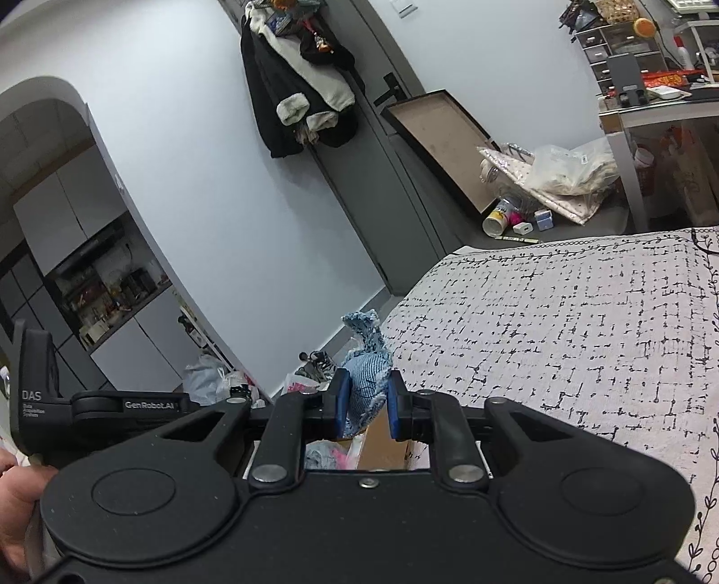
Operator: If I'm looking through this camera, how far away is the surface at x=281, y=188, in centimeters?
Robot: roughly 156.5 centimeters
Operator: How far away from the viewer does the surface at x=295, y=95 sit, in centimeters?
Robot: roughly 113.4 centimeters
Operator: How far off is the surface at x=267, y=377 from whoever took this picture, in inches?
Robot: roughly 60.1 inches
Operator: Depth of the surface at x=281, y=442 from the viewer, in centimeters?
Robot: roughly 6.8 centimeters
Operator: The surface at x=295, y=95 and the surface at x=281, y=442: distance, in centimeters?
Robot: roughly 137.4 centimeters
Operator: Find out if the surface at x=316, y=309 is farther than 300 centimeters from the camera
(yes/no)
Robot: no
